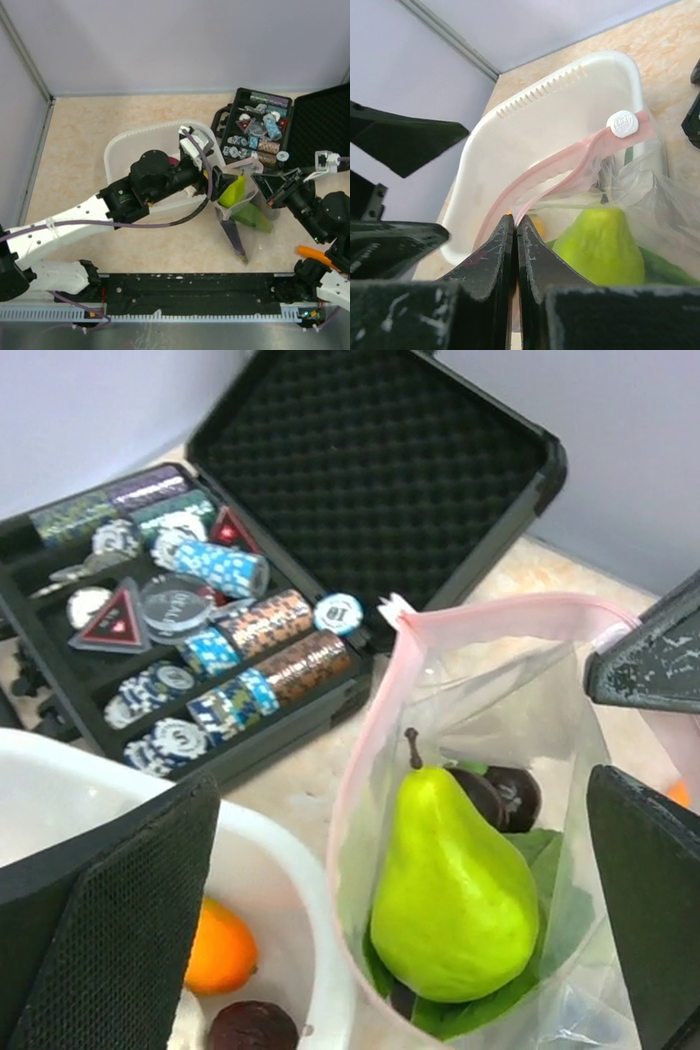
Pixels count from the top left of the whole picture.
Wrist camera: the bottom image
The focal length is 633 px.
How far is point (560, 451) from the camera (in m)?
0.467
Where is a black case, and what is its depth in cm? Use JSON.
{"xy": [362, 467], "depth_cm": 55.8}
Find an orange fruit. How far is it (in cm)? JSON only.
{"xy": [216, 944], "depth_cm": 36.4}
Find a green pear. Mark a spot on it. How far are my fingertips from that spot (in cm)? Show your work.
Where the fingertips would meet: at (407, 782), depth ≈ 14.9 cm
Green pear: at (449, 882), depth ≈ 23.2 cm
Ahead = object depth - fingertip depth = 23.2 - 14.9 = 8.3 cm
Right of the fingertips ≈ 1.6 cm
Down from the fingertips ≈ 4.8 cm
Total distance = √(ahead² + right² + down²) = √(8.3² + 1.6² + 4.8²) = 9.7 cm
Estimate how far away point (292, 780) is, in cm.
49.3
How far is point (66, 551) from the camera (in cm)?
54.5
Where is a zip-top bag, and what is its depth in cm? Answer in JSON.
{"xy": [477, 693], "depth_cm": 21.7}
